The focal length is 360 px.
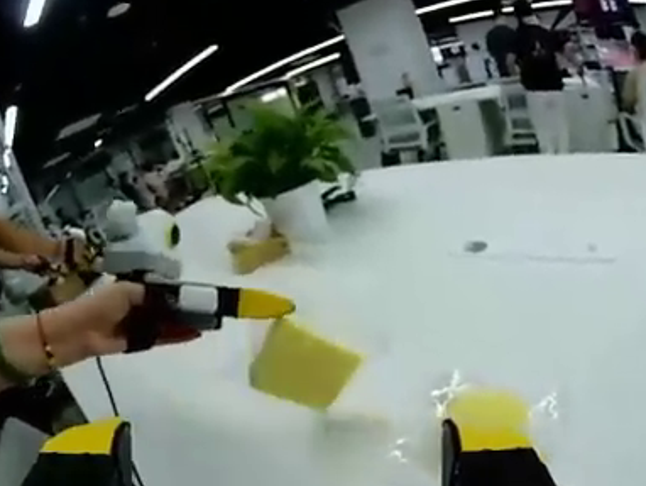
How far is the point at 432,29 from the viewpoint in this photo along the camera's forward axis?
5.049 metres

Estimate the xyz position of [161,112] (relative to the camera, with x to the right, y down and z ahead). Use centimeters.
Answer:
(-245.0, -208.1, 490.6)

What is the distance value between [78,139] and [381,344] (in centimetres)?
578.1

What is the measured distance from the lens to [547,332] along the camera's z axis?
0.357 m

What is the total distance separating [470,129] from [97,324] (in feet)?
10.497

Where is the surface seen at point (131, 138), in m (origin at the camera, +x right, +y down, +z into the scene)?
(-2.911, -1.685, 4.796)

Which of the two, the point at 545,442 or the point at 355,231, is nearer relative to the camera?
the point at 545,442

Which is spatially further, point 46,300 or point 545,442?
point 46,300

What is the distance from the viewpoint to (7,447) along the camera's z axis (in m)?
0.209

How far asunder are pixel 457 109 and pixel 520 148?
64.1 cm

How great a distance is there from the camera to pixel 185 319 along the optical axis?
0.988 ft

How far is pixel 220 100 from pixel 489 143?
13.320 ft

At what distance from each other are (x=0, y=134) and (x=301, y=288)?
2.278 meters

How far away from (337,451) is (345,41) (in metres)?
5.943

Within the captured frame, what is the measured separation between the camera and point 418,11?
4946 mm

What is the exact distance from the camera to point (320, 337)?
0.301 m

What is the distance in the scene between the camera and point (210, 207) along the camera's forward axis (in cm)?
169.2

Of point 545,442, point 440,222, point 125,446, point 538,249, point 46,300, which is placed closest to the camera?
point 125,446

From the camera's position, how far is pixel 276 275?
74.3 centimetres

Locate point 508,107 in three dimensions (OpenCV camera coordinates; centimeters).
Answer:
(160.0, -116.8, 261.6)

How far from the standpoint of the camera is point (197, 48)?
4460 millimetres

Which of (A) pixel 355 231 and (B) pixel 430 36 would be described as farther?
(B) pixel 430 36

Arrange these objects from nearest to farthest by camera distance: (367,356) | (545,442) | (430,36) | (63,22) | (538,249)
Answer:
1. (545,442)
2. (367,356)
3. (538,249)
4. (63,22)
5. (430,36)
